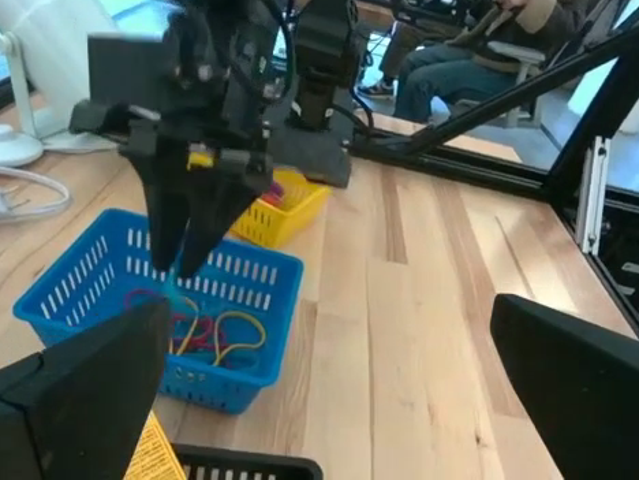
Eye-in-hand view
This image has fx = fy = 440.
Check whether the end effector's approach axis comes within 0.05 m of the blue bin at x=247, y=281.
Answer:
no
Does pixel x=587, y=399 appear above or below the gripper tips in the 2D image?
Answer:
below
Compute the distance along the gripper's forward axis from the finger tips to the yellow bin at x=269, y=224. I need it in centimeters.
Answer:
27
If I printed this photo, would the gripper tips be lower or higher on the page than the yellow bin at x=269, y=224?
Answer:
lower
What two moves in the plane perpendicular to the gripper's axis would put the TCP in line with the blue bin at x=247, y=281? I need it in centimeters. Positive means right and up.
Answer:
(-5, -9)
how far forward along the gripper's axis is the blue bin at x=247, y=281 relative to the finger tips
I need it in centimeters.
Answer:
21
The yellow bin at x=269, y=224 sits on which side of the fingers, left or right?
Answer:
left
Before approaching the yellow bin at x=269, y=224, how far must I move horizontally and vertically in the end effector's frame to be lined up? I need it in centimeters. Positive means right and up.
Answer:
(-4, -7)
